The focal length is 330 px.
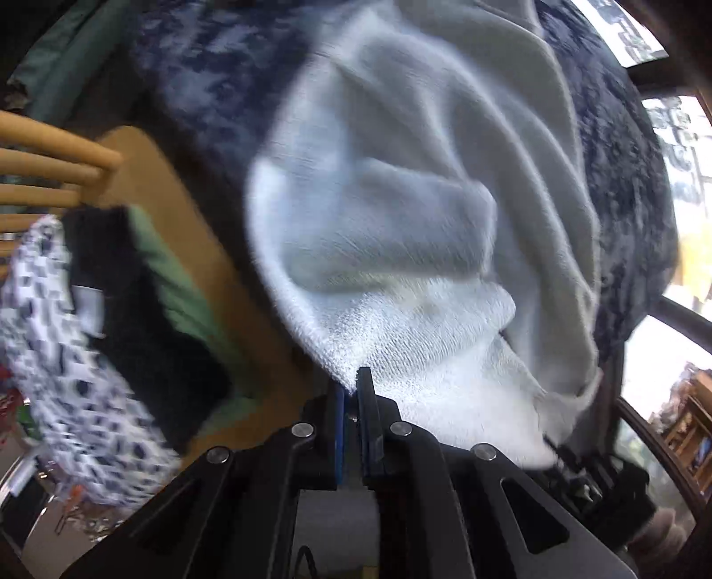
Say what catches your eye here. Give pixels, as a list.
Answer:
- wooden slatted chair [53,169]
- black garment [133,329]

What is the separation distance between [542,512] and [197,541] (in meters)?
0.07

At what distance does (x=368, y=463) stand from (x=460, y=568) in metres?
0.04

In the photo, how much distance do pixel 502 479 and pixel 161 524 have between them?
7.3cm

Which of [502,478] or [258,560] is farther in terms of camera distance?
[502,478]

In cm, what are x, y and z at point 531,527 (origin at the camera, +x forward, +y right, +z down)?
(4.8, 3.5, 4.7)

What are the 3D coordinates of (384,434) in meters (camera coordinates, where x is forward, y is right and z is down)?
(0.078, 0.006, 0.033)

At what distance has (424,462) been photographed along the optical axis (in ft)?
0.21

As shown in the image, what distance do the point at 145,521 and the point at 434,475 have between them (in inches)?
2.41

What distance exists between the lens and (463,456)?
6.9cm

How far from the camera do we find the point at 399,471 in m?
0.07

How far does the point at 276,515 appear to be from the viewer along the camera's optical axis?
0.05 meters

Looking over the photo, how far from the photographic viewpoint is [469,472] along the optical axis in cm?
6.5

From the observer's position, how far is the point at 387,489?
68 mm

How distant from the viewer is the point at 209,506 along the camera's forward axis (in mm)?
51

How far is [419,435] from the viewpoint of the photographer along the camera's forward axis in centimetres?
7.4
